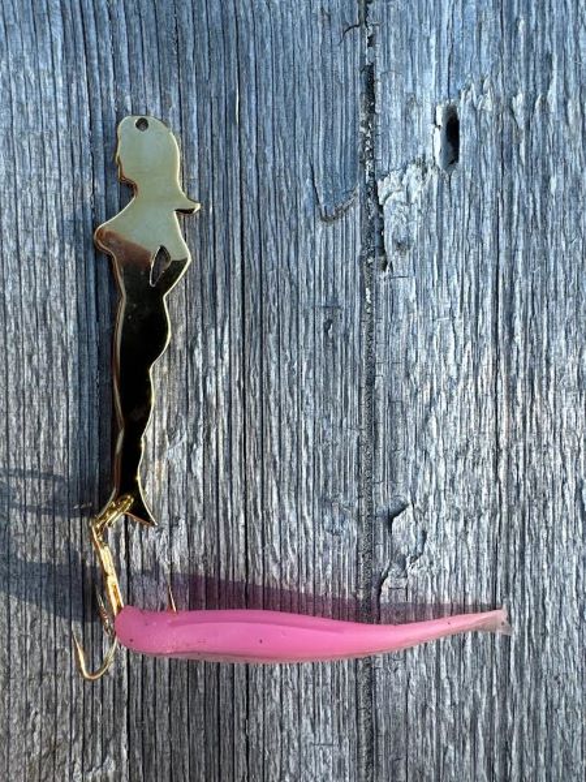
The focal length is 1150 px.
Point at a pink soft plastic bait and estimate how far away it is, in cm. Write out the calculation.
Location: (280, 634)
Endpoints: (116, 634), (507, 634)
Size in the image = 507 - 116 = 391 px
Actual size: about 8.2 cm
Depth = focal length * actual size / size in the image = 1150 * 8.2 / 391 = 24.1 cm
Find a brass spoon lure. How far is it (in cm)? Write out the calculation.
Location: (137, 323)
Endpoints: (98, 675), (156, 120)
Size in the image = sqrt((156 - 98)^2 + (675 - 120)^2) = 558 px
Actual size: about 11.8 cm
Depth = focal length * actual size / size in the image = 1150 * 11.8 / 558 = 24.3 cm
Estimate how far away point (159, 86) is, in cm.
24.7
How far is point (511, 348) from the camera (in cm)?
25.2
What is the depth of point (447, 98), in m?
0.249
